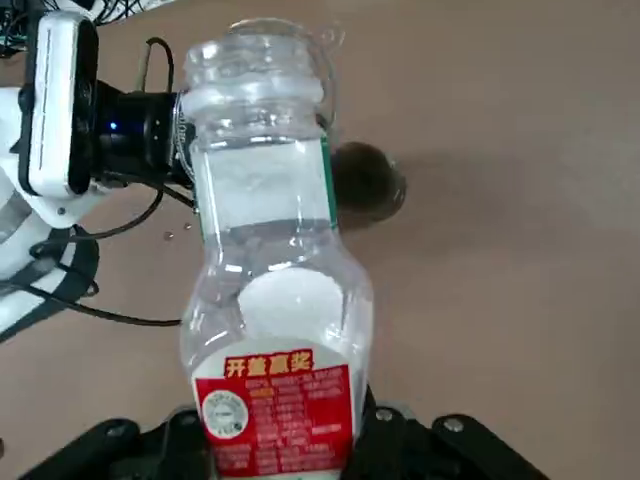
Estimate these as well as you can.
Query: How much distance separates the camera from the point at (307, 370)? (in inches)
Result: 3.8 inches, roughly.
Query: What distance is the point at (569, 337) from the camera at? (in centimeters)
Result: It's 49.6 centimeters away.
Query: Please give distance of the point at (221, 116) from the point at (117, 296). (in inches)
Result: It comes to 30.5 inches.
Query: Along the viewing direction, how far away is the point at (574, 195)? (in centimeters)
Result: It's about 49.4 centimeters away.
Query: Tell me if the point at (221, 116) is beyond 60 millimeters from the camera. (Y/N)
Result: Y
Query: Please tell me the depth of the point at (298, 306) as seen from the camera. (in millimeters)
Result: Around 99 millimeters.
